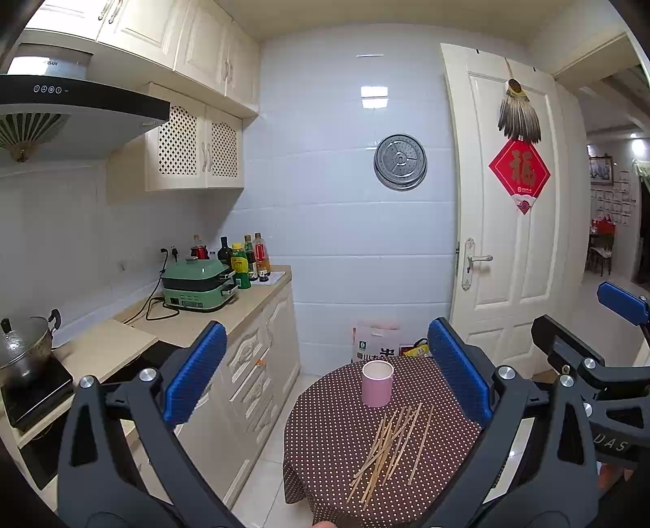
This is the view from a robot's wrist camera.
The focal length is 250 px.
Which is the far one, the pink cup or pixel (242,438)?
Pixel (242,438), it's more distant.
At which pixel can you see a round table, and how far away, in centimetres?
(325,447), 43.3 centimeters
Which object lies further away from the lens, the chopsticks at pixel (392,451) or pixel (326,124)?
Pixel (326,124), I'd say.
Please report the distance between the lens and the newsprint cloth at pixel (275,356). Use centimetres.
I don't see any newsprint cloth in this image.
